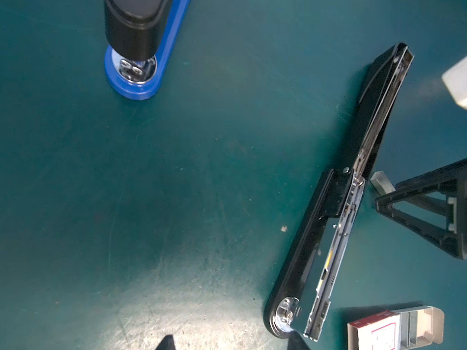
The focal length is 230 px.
**Question:** In photo terms, if a rope tied to the black stapler near (330, 215) is pulled leftwards, does the black stapler near (330, 215) move toward the centre or away from the centre?
**Answer:** toward the centre

**Question:** In photo terms, if a rope tied to the black stapler near (330, 215) is pulled leftwards, does the black stapler near (330, 215) move toward the centre or away from the centre?
**Answer:** toward the centre

